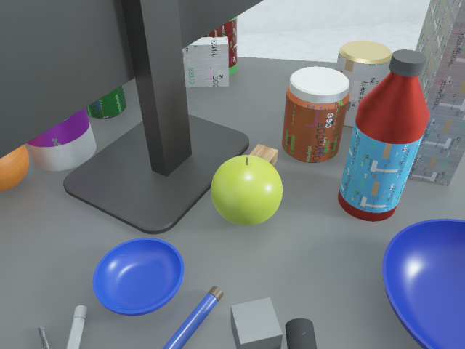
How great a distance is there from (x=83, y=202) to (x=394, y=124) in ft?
1.197

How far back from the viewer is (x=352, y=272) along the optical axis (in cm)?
41.1

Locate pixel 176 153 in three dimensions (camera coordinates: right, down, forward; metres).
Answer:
(-0.071, -0.028, 0.512)

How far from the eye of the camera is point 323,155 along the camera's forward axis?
1.748 feet

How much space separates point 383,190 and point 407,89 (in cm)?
11.3

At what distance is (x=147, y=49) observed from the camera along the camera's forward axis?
0.401 meters

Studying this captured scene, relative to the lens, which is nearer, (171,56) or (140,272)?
(140,272)

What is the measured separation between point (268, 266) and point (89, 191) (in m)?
0.238

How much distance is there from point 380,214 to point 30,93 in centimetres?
37.8

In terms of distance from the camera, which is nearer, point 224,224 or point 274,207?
point 274,207

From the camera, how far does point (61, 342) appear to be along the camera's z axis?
0.357 metres

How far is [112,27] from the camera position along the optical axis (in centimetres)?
38.7

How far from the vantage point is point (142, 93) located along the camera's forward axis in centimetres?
44.3

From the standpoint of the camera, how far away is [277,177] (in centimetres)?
43.3

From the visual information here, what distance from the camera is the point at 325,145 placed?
1.712 ft

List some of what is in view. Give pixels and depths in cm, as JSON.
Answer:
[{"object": "bolt", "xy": [43, 337], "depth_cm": 35.4}, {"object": "bottle", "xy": [385, 140], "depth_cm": 39.2}]

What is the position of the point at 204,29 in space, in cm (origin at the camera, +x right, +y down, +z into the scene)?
(-3.6, -18.9, 51.9)

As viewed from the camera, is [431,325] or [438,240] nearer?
[431,325]
